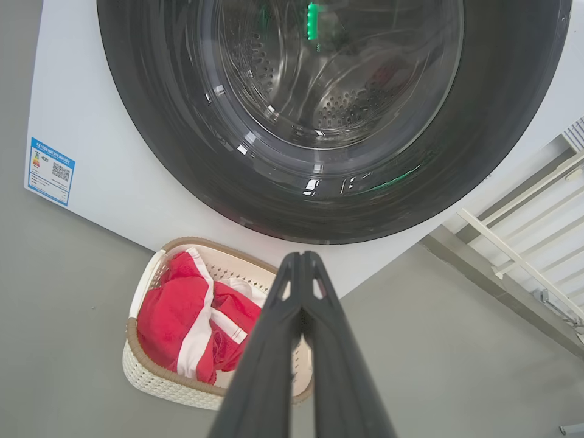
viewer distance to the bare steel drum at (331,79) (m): 0.410
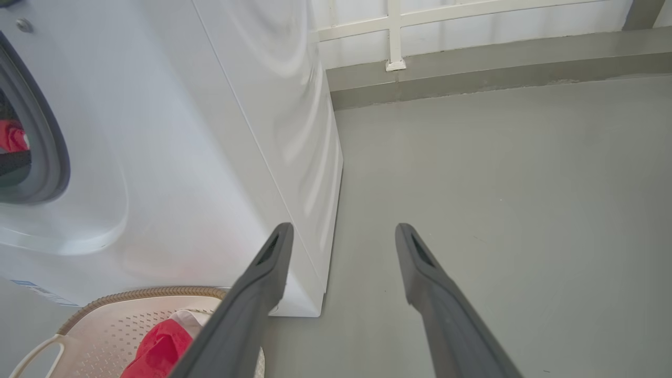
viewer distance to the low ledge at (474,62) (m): 0.935
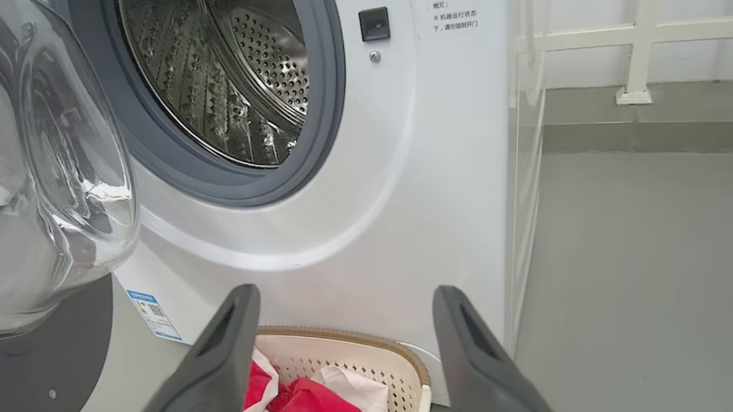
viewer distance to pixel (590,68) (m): 1.279
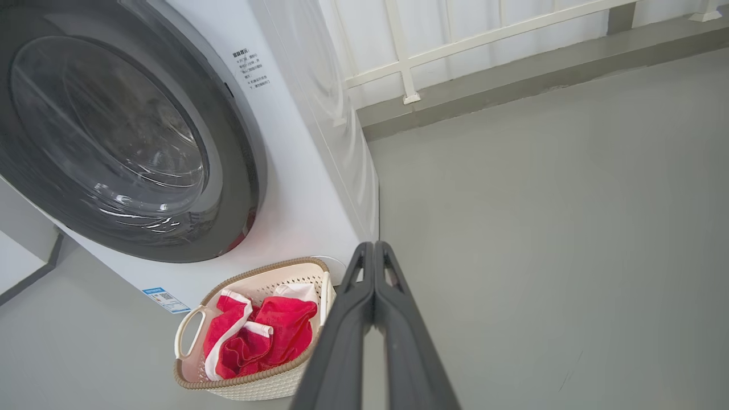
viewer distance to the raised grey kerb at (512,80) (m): 1.140
